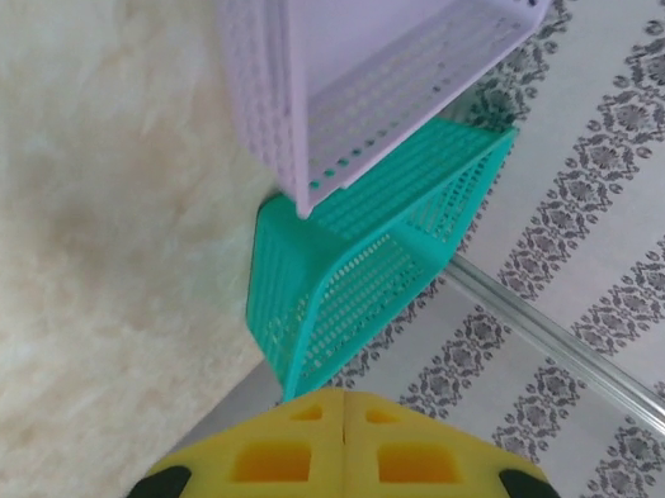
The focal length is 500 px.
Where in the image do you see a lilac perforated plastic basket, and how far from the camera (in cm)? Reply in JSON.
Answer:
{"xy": [375, 39], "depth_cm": 41.9}

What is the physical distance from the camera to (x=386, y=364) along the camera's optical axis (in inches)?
30.82

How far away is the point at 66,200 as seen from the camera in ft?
0.93

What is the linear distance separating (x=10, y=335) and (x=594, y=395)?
76.4 centimetres

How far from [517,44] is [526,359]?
509 mm

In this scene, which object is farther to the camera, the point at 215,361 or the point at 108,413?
the point at 215,361

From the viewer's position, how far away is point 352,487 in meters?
0.06

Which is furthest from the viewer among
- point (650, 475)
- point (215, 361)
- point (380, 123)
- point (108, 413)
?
point (650, 475)

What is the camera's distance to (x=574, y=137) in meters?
0.55

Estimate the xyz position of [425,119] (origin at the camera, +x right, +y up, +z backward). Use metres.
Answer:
(0.075, 0.103, -0.395)

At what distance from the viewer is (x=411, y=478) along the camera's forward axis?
0.246 ft

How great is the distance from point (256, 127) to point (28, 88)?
129 millimetres

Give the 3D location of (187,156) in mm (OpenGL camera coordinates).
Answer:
(-98, 63, -337)

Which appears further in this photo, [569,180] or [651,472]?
[651,472]

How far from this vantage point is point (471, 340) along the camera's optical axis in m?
0.80

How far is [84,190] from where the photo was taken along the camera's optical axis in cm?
28.9

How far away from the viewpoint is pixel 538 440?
2.374 feet

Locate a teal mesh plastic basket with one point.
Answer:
[349, 274]

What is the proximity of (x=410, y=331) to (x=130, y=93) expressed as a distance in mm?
629
